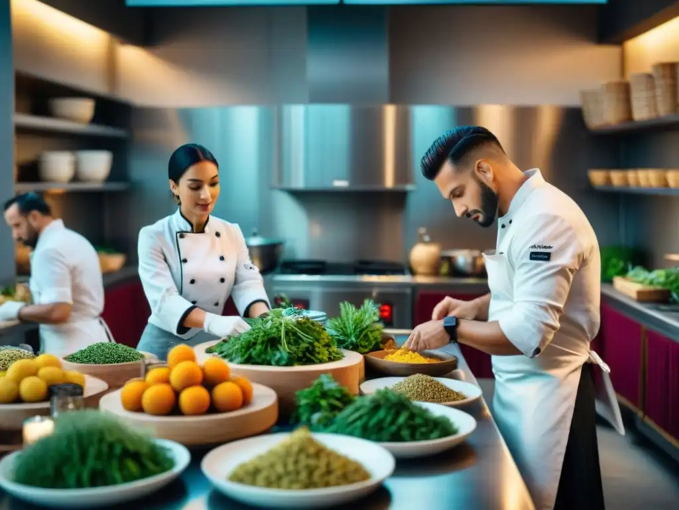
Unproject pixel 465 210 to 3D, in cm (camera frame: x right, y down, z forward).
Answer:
(40, -14, 278)

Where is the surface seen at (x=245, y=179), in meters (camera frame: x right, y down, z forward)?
(-0.73, -0.58, 6.66)

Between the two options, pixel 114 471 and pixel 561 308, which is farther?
pixel 561 308

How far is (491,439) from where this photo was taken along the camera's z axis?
210 centimetres

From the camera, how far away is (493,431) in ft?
7.13

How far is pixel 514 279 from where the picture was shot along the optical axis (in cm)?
265

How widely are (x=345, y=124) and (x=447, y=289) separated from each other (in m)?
1.40

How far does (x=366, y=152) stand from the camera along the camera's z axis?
623cm

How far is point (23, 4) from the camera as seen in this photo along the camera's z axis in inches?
211

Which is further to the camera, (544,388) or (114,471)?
(544,388)

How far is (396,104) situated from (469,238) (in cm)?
124

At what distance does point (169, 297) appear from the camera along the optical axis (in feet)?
10.2

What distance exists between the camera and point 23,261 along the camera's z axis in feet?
17.0

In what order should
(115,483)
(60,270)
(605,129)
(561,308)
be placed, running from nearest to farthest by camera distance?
(115,483)
(561,308)
(60,270)
(605,129)

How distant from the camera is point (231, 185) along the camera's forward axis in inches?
263

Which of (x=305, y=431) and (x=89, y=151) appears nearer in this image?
(x=305, y=431)

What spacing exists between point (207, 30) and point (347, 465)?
5.83 meters

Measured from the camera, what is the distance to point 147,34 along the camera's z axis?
23.0 ft

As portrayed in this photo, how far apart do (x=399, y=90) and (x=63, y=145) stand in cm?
262

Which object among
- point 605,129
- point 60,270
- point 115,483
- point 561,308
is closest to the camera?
point 115,483

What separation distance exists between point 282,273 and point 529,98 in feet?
8.14

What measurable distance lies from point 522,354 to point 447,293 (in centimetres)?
326

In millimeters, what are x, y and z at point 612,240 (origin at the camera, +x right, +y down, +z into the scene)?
(2085, -109, 6617)
